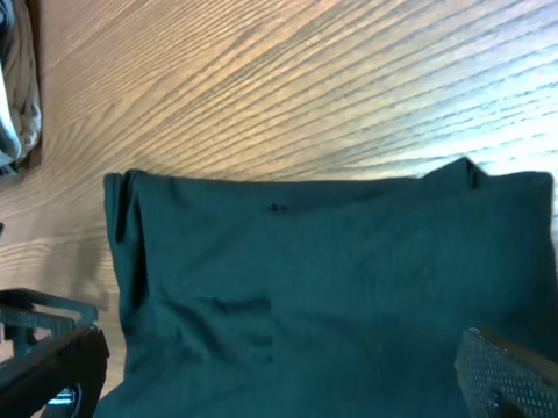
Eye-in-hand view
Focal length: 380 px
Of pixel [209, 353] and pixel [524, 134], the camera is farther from pixel [209, 353].
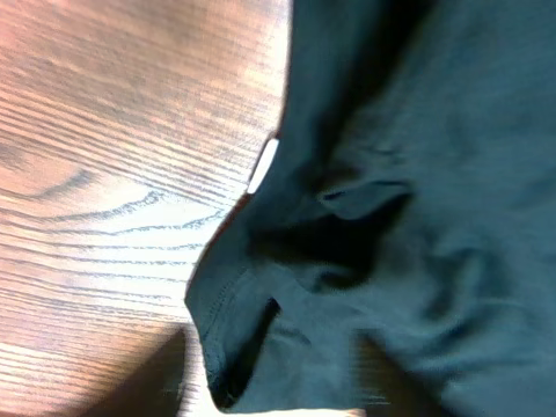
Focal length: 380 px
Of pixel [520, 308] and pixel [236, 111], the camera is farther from pixel [520, 308].
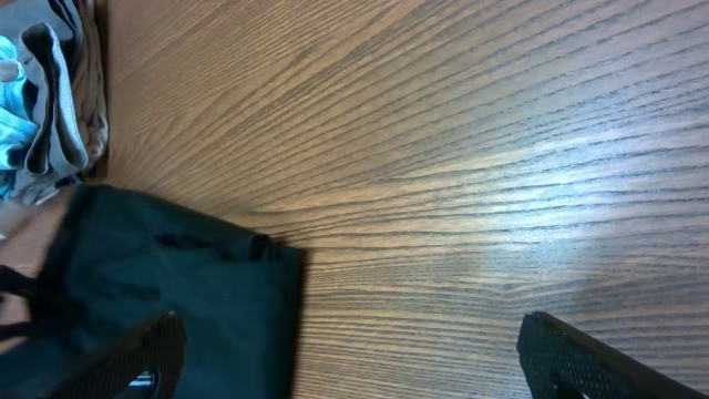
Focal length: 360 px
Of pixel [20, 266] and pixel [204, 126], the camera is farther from pixel [20, 266].
